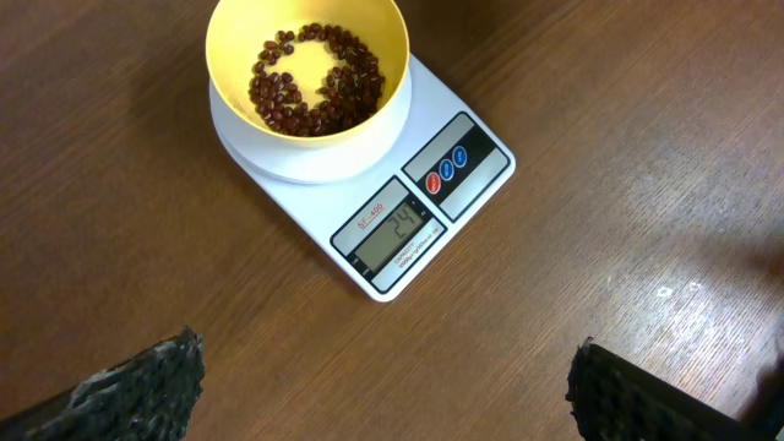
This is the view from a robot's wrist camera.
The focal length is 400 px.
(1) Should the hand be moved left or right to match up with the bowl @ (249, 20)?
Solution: Left, judging by the image.
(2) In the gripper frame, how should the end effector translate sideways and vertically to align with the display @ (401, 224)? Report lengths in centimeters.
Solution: To line the gripper up with the display @ (401, 224) in its own frame, it should move 0.6 cm to the right and 5.6 cm down.
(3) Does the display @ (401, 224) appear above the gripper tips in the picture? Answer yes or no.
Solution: Yes.
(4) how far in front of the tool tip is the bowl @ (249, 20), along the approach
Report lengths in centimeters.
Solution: 21.6 cm from the fingertips.
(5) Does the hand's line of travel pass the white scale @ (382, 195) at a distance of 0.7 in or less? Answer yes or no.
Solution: No
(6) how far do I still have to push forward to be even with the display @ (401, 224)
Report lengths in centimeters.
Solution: I'd say 18.7 cm.
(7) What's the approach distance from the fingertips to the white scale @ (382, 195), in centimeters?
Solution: Something like 19.5 cm.
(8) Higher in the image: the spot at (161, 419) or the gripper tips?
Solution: In the image, the gripper tips appear higher than the spot at (161, 419).
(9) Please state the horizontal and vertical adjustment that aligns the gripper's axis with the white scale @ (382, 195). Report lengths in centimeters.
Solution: It's 0.7 cm to the left and 3.7 cm down.
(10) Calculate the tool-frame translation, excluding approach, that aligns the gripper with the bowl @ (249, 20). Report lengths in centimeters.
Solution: In the gripper's frame, pointing the fingers straight at the bowl @ (249, 20) calls for a shift of 9.3 cm to the left and 7.7 cm up.
